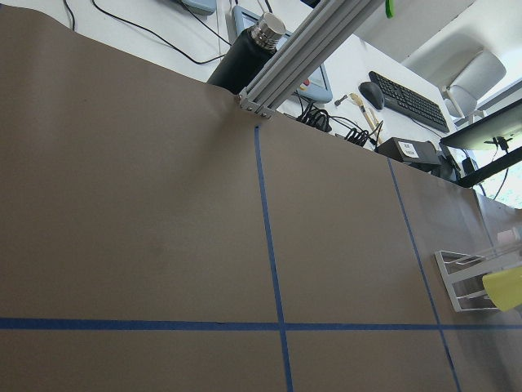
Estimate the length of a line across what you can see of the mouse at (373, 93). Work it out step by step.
Physical span ≈ 10.2 cm
Opposite edges: (362, 82), (384, 104)
Apparent span = √((384 − 362)² + (104 − 82)²) = 31 px
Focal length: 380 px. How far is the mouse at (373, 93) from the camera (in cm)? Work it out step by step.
Depth = focal length × physical span ÷ apparent span = 380 × 10.2 ÷ 31 = 125.0 cm
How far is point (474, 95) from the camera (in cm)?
248.8
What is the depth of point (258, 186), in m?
0.61
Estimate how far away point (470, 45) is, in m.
2.29
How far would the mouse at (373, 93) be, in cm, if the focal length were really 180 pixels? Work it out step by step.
Depth = focal length × physical span ÷ apparent span = 180 × 10.2 ÷ 31 = 59.2 cm
